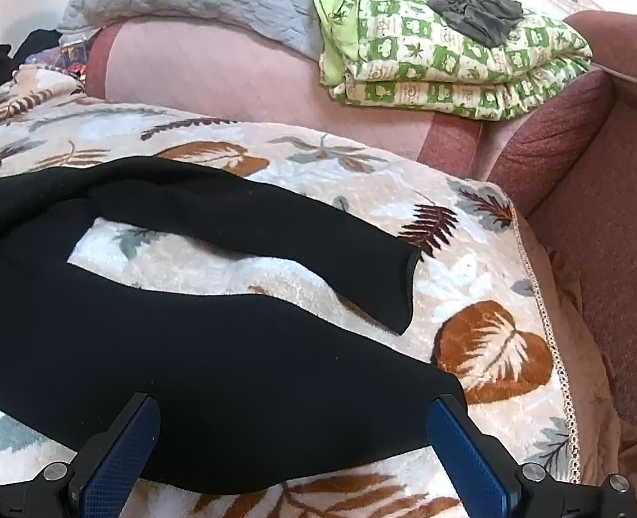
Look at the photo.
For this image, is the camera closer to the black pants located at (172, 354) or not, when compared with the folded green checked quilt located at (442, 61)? Yes.
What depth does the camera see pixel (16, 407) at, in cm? 12.1 cm.
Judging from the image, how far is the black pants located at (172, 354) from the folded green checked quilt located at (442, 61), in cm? 49.9 cm.
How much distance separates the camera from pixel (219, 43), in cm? 51.9 cm.
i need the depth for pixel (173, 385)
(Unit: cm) 16.0 cm.
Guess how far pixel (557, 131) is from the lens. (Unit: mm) 487 mm.
